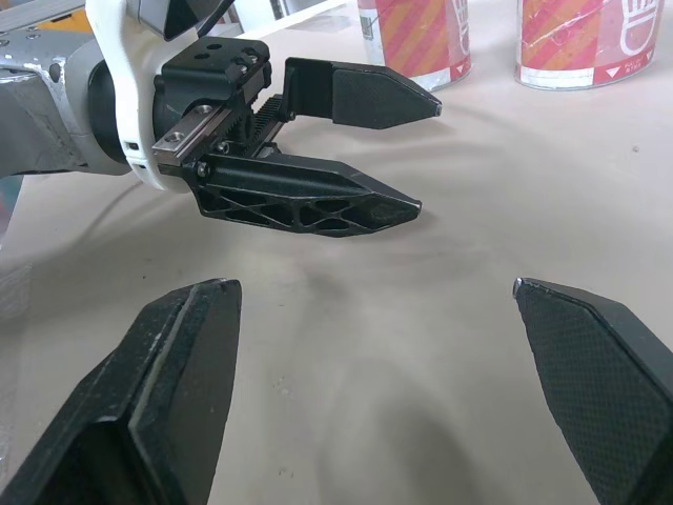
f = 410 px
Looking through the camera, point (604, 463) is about 6.8 cm away.
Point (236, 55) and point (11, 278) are 18.1 cm apart.
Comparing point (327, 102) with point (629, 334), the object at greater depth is point (327, 102).
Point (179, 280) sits 17.3 cm from the camera.
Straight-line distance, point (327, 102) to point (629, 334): 16.8 cm.
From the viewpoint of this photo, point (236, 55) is 15.9 cm away.
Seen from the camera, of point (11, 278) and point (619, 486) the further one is point (11, 278).
